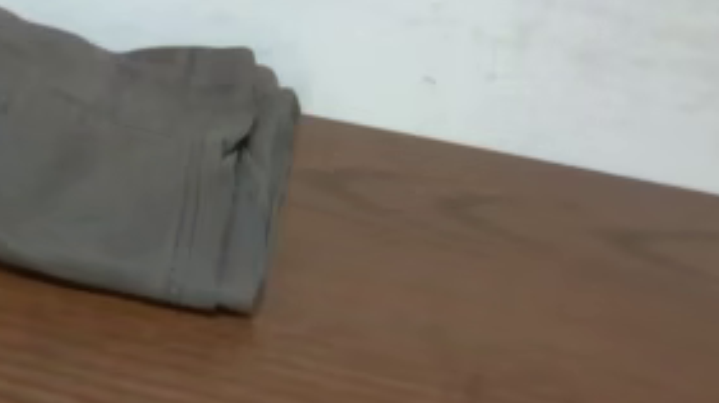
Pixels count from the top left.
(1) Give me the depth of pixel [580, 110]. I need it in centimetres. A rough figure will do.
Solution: 58
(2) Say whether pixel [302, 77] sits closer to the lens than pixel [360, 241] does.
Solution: no
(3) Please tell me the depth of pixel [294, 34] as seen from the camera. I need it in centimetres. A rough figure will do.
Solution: 57
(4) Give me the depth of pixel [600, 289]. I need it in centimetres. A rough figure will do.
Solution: 47
